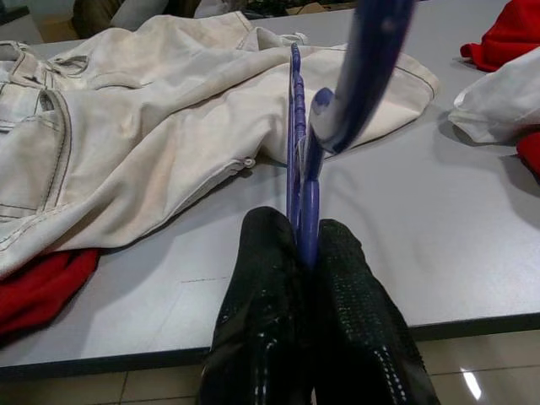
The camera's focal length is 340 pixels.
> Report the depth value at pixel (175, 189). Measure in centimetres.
roughly 22.8 centimeters
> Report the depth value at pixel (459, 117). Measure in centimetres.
roughly 26.4 centimeters
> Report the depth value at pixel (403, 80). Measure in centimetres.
roughly 31.4 centimeters
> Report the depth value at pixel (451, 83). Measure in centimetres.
roughly 34.8 centimeters
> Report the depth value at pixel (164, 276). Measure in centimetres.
roughly 18.9 centimeters
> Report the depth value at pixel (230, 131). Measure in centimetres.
roughly 26.1 centimeters
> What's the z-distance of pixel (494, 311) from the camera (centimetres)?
roughly 15.8 centimeters
